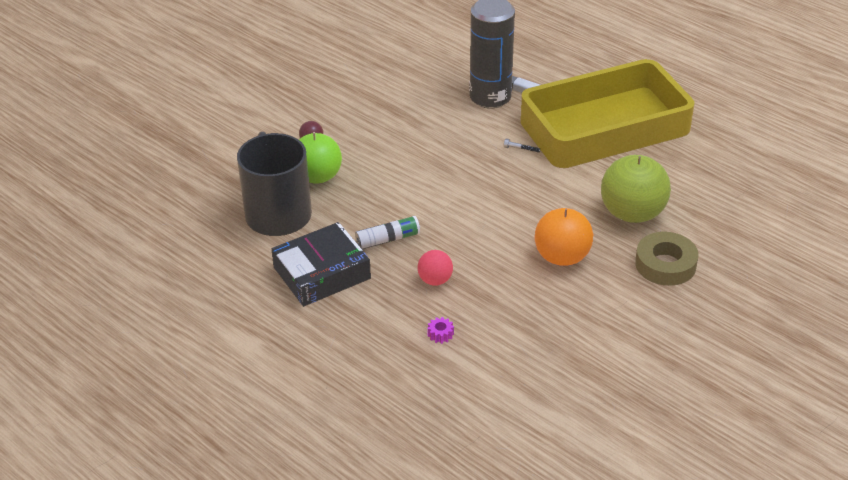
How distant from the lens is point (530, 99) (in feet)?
5.189

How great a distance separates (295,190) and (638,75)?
0.489 m

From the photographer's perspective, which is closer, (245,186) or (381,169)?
(245,186)

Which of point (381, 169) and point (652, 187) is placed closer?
point (652, 187)

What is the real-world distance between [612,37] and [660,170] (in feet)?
1.213

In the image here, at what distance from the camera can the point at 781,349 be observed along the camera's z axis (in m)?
1.327

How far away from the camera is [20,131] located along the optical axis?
63.54 inches

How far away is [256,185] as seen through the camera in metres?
1.418

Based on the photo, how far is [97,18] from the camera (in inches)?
71.02

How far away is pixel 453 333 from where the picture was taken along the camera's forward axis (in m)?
1.345

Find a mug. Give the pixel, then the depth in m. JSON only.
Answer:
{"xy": [274, 193], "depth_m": 1.422}

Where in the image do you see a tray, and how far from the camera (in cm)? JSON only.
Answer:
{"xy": [606, 113], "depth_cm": 162.2}

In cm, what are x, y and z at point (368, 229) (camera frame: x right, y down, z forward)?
(-6.1, -1.2, 143.9)

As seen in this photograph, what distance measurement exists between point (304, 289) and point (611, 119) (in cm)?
47.9

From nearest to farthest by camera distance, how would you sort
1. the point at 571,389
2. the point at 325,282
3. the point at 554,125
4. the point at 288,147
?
the point at 571,389
the point at 325,282
the point at 288,147
the point at 554,125

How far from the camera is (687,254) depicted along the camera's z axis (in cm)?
140.6

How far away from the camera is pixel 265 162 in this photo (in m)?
1.484

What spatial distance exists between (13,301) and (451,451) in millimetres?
508

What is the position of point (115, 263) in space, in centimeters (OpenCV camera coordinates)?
(-33.9, 2.6, 143.4)
